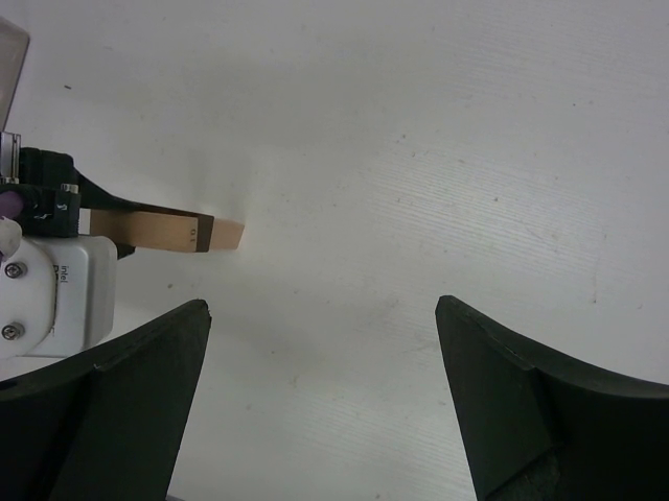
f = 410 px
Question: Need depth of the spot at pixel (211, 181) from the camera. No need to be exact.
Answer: 16 inches

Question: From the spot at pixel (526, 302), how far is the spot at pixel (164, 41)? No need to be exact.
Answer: 17 inches

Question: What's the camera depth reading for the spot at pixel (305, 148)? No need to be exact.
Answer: 16 inches

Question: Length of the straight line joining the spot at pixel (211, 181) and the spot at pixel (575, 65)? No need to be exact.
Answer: 14 inches

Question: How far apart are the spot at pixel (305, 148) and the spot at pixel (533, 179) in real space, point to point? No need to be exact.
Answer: 8 inches

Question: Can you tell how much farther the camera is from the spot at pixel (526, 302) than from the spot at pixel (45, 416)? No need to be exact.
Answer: 12 inches

